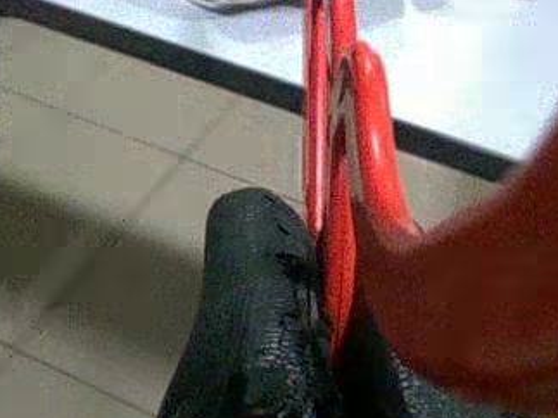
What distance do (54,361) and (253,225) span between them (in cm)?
96.5

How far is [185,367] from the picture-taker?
0.07m

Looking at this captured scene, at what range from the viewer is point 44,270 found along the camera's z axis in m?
1.08

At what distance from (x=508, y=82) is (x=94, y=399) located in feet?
2.52

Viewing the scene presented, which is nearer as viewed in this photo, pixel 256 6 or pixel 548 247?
pixel 548 247

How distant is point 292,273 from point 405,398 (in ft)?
0.06

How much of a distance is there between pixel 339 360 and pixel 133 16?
28.9 centimetres

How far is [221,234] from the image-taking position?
0.09 m

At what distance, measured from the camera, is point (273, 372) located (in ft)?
0.22

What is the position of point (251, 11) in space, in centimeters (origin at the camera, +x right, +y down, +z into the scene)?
(-1.5, -10.2, 35.4)

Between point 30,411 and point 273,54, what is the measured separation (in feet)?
2.48

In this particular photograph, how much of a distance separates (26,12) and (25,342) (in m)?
0.75

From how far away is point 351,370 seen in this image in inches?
2.80

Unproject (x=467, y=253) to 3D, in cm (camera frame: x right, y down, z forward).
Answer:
(1.7, 0.4, 6.5)

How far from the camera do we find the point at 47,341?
996 mm

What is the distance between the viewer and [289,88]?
12.33 inches

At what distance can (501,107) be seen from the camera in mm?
327

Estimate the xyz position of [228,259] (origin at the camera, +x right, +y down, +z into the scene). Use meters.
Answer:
(-0.006, 0.006, 0.078)

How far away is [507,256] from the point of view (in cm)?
6.3
